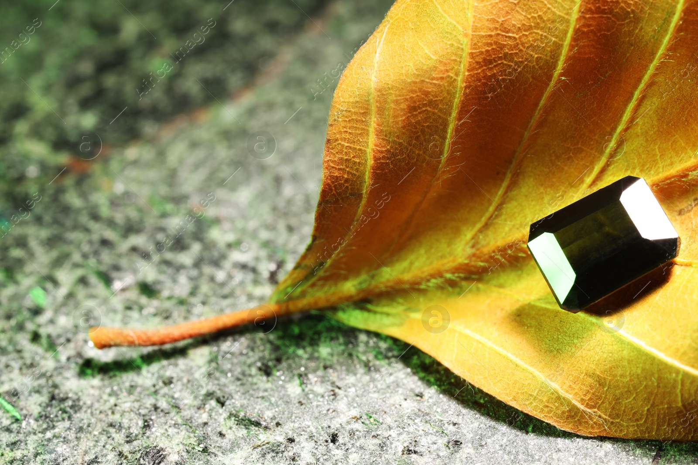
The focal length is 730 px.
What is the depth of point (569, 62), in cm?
4.0
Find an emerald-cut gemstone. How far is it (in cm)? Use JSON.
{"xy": [602, 242], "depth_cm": 3.9}
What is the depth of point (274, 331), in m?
0.05
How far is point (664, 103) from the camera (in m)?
0.04
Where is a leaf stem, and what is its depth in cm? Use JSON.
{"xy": [183, 328], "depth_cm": 4.8}
